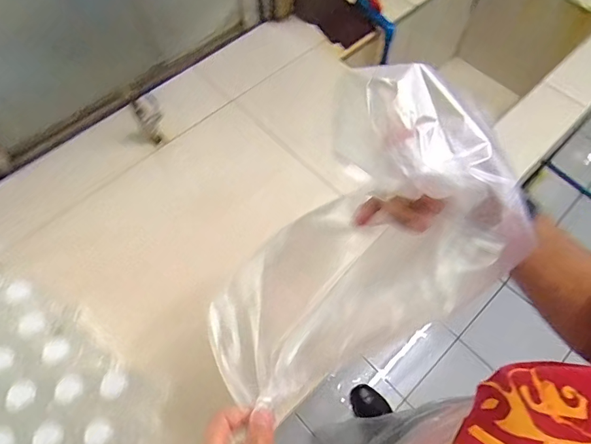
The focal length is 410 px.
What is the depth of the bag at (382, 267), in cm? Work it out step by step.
Endpoints: (209, 340), (506, 158)
Real size ≈ 31.0 cm
Size in pixels = √((506 − 209)² + (340 − 158)²) = 348 px
Depth = focal length × real size ÷ size in pixels = 410 × 31.0 ÷ 348 = 36.5 cm
